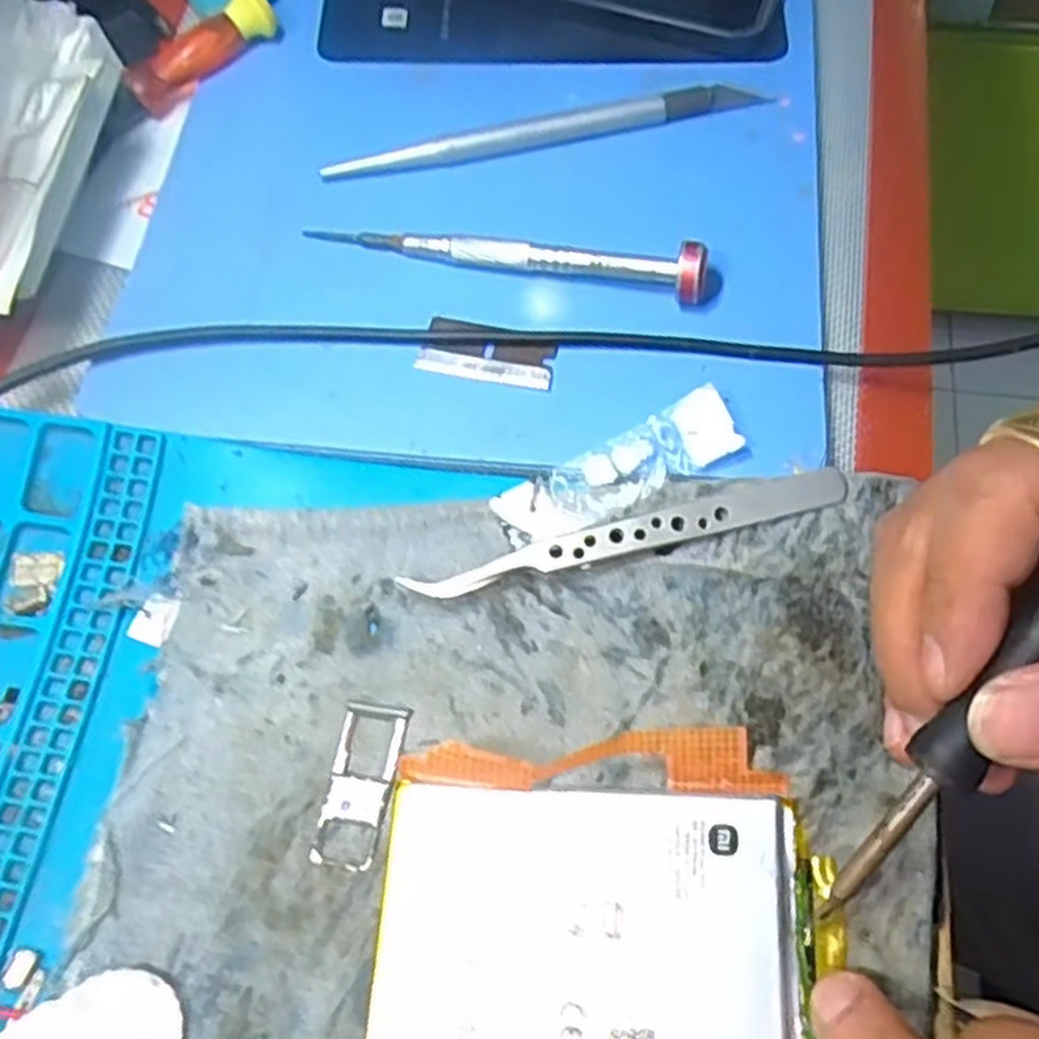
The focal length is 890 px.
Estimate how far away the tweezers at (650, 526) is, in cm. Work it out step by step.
Opposite edges: (411, 592), (846, 478)
Physical size across the line of sight ≈ 11.8 cm
Size in the image = sqrt((846 - 411)^2 + (592 - 478)^2) = 450 px
Distance from the camera = focal length * physical size / size in the image = 890 * 11.8 / 450 = 23.3 cm
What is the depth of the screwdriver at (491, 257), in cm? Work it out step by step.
Opposite edges: (310, 238), (708, 249)
Physical size across the line of sight ≈ 12.0 cm
Size in the image = sqrt((708 - 310)^2 + (249 - 238)^2) = 398 px
Distance from the camera = focal length * physical size / size in the image = 890 * 12.0 / 398 = 26.8 cm
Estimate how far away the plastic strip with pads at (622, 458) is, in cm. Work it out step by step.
Opposite edges: (506, 533), (732, 415)
Physical size across the line of sight ≈ 6.9 cm
Size in the image = sqrt((732 - 506)^2 + (533 - 415)^2) = 255 px
Distance from the camera = focal length * physical size / size in the image = 890 * 6.9 / 255 = 24.1 cm
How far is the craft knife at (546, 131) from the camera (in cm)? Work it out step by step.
Opposite edges: (319, 177), (750, 91)
Physical size across the line of sight ≈ 14.4 cm
Size in the image = sqrt((750 - 319)^2 + (177 - 91)^2) = 439 px
Distance from the camera = focal length * physical size / size in the image = 890 * 14.4 / 439 = 29.2 cm
